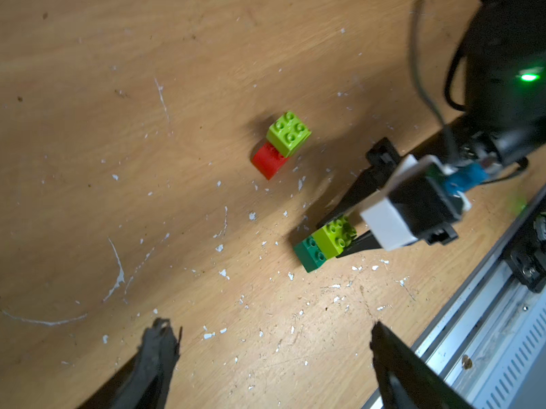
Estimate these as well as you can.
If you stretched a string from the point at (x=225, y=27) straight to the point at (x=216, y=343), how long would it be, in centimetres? Around 37.2 centimetres
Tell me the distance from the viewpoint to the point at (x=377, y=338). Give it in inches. Around 3.5 inches
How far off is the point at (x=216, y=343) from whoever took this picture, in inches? Around 9.2 inches
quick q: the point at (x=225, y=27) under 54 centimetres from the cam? Yes
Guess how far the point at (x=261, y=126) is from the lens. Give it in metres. Around 0.299 metres
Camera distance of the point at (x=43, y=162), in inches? Around 9.0 inches
